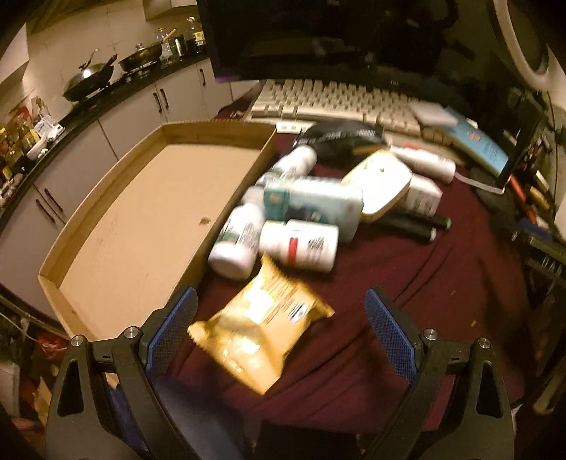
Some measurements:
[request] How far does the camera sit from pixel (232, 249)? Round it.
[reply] Close to 0.15 metres.
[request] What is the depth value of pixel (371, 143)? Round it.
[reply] 0.21 metres, roughly.
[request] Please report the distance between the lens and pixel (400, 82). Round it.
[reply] 0.30 metres, roughly.
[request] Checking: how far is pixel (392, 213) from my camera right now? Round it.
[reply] It's 0.19 metres away.
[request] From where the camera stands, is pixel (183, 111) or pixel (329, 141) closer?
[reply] That's pixel (329, 141).
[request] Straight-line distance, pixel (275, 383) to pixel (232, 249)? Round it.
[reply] 0.10 metres or so.
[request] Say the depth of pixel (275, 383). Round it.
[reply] Maybe 0.12 metres.
